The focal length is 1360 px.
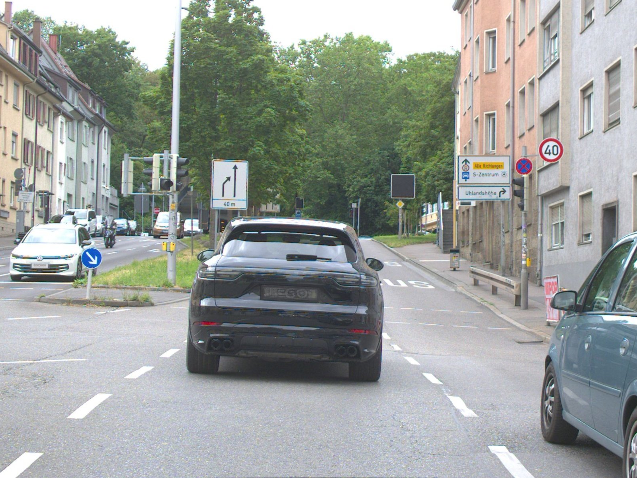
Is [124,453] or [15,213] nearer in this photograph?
[124,453]

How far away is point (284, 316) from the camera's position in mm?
12499

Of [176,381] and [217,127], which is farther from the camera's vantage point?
[217,127]

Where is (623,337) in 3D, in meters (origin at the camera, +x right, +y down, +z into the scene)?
(1.75, 0.56, 7.84)

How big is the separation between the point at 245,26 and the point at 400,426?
37.7 metres

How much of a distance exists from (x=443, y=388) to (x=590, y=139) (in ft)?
74.1

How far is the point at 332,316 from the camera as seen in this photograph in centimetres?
1278

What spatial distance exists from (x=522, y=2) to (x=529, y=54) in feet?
9.85

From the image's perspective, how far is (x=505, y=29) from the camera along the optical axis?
5058 cm

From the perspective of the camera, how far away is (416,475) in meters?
8.59

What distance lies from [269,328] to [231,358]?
50 centimetres

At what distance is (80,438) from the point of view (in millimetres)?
9111

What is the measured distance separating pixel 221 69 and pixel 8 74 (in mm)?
33688

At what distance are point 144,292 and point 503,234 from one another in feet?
90.2

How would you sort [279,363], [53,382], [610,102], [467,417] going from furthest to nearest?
1. [610,102]
2. [279,363]
3. [53,382]
4. [467,417]

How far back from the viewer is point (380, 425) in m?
10.6

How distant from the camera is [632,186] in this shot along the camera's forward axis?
3013 centimetres

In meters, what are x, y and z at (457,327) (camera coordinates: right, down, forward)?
(2.81, 1.77, 27.54)

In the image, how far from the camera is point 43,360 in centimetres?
1492

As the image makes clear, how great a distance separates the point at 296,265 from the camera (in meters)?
12.9

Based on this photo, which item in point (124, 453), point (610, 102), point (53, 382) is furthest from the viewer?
point (610, 102)

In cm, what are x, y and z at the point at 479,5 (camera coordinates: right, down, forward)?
(726, -1045, 6151)

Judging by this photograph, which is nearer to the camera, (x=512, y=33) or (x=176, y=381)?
(x=176, y=381)
